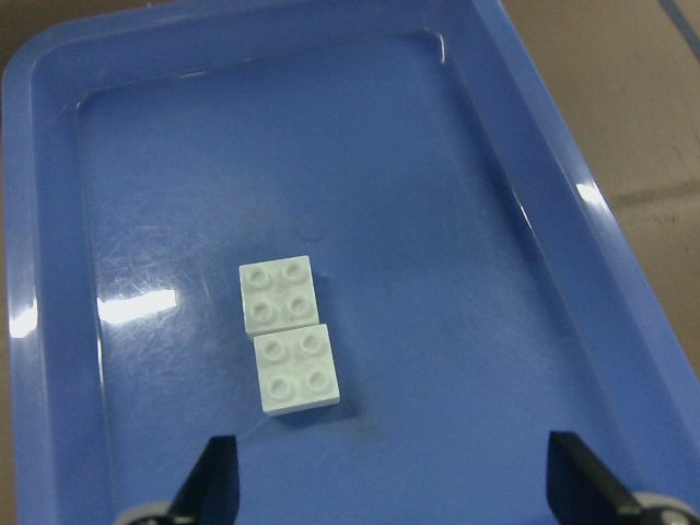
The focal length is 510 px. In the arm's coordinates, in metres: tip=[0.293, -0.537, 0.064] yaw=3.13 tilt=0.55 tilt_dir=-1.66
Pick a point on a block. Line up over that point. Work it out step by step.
Block: at (298, 377)
Spot straight below the gripper: (374, 460)
Error right in the picture ≈ -0.033 m
Error up in the picture ≈ 0.031 m
Picture right, in the arm's axes = (cos(yaw), sin(yaw)) = (cos(3.13), sin(3.13)) = (-1.000, 0.012)
Picture up, in the arm's axes = (-sin(yaw), cos(yaw)) = (-0.012, -1.000)
Move = error right · picture right + error up · picture up = -0.033 · (-1.000, 0.012) + 0.031 · (-0.012, -1.000) = (0.033, -0.031) m
Target = tip + move = (0.293, -0.537) + (0.033, -0.031) = (0.326, -0.568) m
Distance to move = √(0.033² + (-0.031)²) = 0.045 m
Lined up to begin with (within 0.02 m)? 0.045 ≥ 0.02, so no
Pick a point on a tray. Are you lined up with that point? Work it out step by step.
Tray: at (385, 139)
Spot straight below the gripper: (374, 460)
Error right in the picture ≈ 0.010 m
Error up in the picture ≈ 0.164 m
Picture right, in the arm's axes = (cos(yaw), sin(yaw)) = (cos(3.13), sin(3.13)) = (-1.000, 0.012)
Picture up, in the arm's axes = (-sin(yaw), cos(yaw)) = (-0.012, -1.000)
Move = error right · picture right + error up · picture up = 0.010 · (-1.000, 0.012) + 0.164 · (-0.012, -1.000) = (-0.012, -0.164) m
Target = tip + move = (0.293, -0.537) + (-0.012, -0.164) = (0.281, -0.701) m
Distance to move = √((-0.012)² + (-0.164)²) = 0.164 m
Lined up (within 0.02 m)? 0.164 ≥ 0.02, so no
